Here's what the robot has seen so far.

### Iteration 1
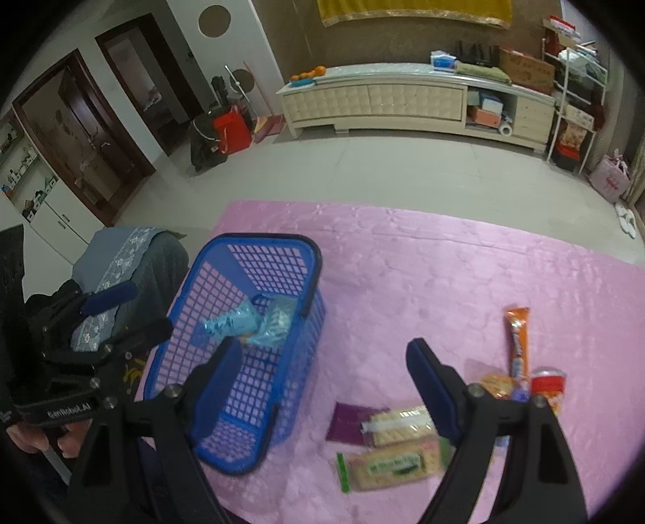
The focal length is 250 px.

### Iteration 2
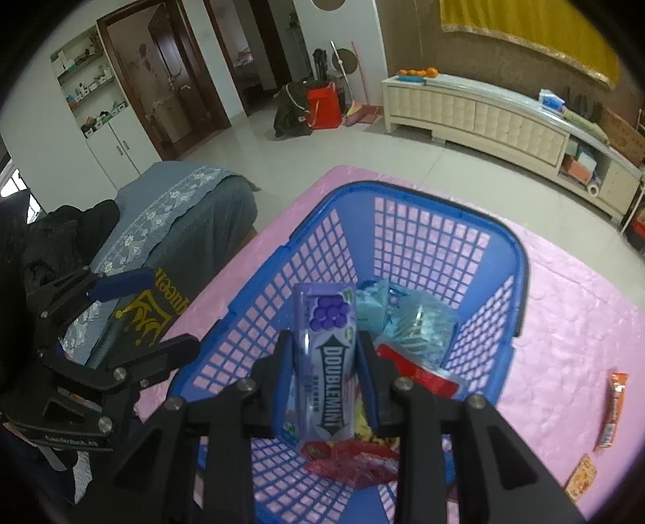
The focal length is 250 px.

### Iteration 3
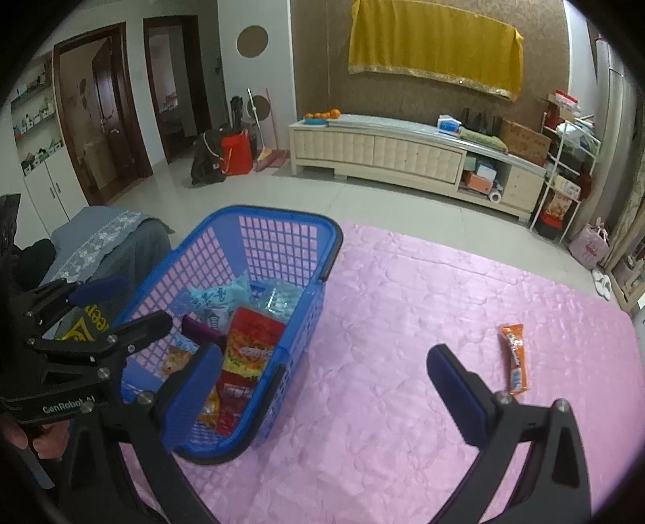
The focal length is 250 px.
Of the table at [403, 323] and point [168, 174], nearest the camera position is the table at [403, 323].
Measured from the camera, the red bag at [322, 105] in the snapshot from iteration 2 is 1370 mm away.
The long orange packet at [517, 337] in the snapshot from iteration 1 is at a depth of 244 mm.
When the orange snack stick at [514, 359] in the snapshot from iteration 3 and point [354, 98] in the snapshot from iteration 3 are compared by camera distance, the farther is point [354, 98] in the snapshot from iteration 3.
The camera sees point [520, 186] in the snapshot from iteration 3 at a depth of 1058 mm.
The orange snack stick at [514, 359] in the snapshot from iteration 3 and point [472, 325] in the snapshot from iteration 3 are 85 mm apart.
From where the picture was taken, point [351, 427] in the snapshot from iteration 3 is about 221 mm away.
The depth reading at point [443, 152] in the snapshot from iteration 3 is 1151 mm.
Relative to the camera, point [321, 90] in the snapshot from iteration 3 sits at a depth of 1417 mm.
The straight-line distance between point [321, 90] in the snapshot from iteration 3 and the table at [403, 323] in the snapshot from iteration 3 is 1770 mm.
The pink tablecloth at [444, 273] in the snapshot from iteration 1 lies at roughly 329 mm from the camera.
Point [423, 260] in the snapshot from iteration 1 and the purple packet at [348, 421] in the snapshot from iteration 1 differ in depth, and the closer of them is the purple packet at [348, 421] in the snapshot from iteration 1.
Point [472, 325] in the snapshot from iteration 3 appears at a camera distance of 302 mm.
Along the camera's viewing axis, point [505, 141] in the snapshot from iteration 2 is 895 mm out.
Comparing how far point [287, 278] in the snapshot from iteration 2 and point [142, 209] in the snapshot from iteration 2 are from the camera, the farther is point [142, 209] in the snapshot from iteration 2.
